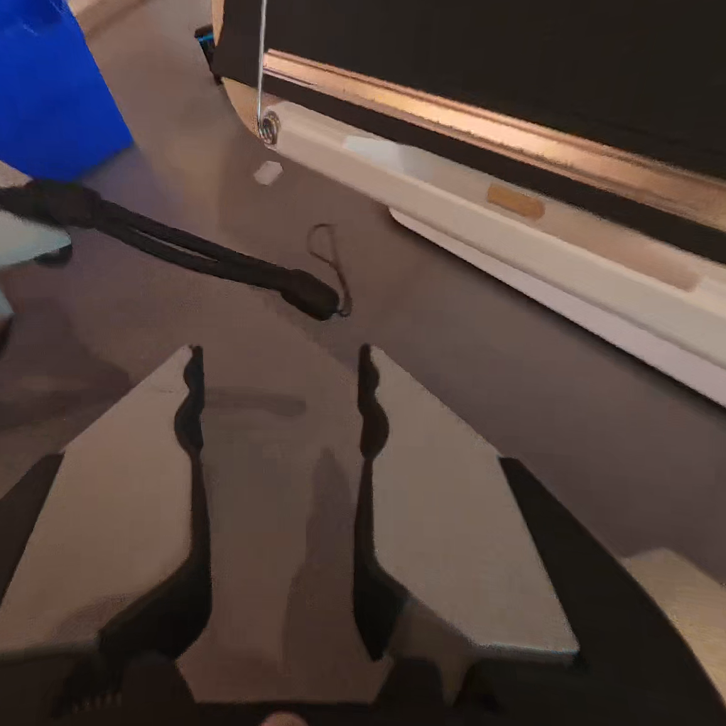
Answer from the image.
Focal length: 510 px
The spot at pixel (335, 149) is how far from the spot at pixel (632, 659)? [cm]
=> ~16.0 cm.
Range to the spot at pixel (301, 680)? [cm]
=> ~17.1 cm.
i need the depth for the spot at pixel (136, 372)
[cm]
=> ~26.4 cm.
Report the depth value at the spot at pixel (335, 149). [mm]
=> ~176 mm.
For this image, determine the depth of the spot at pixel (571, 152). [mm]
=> ~145 mm.
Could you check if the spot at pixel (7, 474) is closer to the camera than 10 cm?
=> No.
